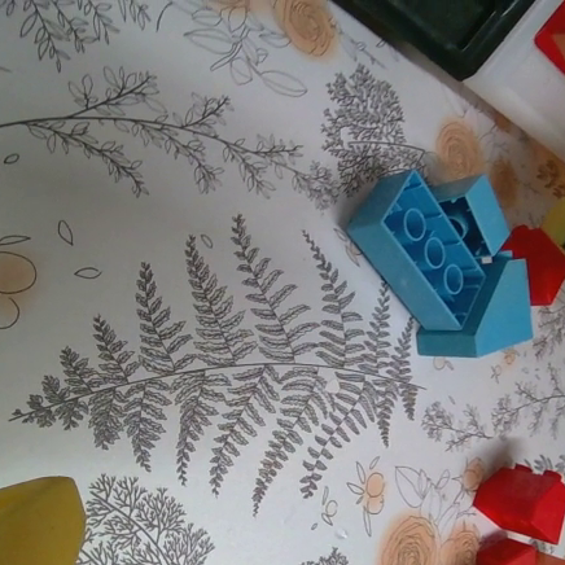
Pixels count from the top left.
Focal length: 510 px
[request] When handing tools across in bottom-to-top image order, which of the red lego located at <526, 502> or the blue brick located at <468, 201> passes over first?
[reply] the red lego
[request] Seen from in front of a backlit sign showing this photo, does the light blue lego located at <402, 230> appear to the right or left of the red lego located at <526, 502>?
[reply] left
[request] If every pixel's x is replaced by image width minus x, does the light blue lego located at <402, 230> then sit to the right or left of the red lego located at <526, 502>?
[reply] right
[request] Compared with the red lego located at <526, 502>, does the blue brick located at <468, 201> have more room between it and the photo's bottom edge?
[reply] yes
